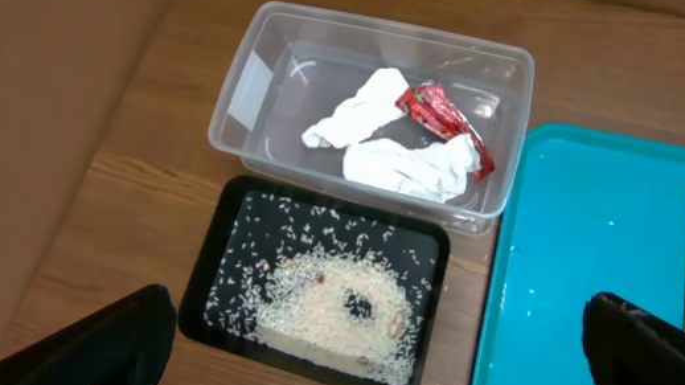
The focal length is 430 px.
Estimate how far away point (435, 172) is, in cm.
48.7
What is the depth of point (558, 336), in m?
0.46
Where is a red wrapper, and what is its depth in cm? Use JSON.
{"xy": [425, 103], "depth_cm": 51.2}
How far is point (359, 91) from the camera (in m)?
0.54
